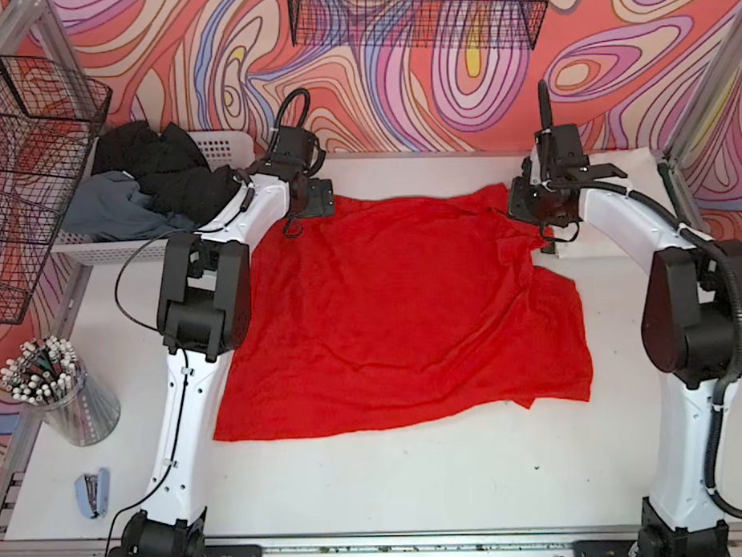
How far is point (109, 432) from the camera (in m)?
0.87
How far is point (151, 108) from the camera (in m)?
1.19
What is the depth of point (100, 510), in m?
0.78
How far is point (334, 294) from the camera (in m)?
1.02
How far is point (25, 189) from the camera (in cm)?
95.5
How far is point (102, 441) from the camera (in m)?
0.86
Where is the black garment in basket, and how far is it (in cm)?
(173, 168), 107.9 cm
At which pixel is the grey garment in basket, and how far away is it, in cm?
(104, 207), 101.3 cm
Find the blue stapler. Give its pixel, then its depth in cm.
(94, 490), 79.9 cm
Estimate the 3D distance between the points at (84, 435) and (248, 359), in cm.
24.9
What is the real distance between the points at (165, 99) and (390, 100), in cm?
45.3
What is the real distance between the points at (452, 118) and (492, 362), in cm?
52.2
